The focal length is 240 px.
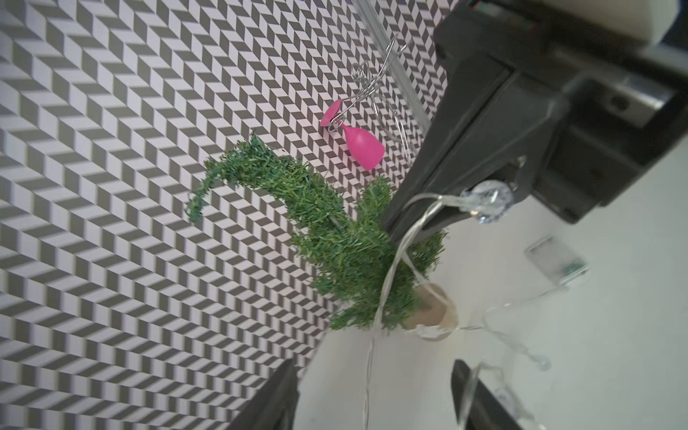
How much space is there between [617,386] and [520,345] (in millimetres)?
105

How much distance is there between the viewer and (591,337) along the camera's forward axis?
0.328 m

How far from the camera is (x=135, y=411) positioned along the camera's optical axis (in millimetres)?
475

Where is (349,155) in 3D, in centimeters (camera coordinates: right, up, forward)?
(-2.6, 19.9, 73.6)

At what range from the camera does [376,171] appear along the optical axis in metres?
0.806

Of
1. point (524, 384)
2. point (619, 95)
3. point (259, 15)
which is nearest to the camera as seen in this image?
point (619, 95)

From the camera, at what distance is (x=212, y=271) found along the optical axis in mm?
533

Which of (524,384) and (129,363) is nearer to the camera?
(524,384)

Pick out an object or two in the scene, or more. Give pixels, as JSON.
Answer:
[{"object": "wire", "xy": [391, 275]}]

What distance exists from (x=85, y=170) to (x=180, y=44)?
27.1 centimetres

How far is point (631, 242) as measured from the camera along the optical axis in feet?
1.171

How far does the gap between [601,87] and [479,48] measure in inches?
1.69

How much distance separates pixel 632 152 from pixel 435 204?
0.070 meters

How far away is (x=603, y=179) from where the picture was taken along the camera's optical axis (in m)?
0.099

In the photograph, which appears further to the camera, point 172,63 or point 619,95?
point 172,63

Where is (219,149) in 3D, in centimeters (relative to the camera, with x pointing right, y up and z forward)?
(-30.1, 15.4, 51.9)

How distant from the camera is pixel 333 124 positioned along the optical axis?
27.07 inches

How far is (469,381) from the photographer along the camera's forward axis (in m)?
0.073
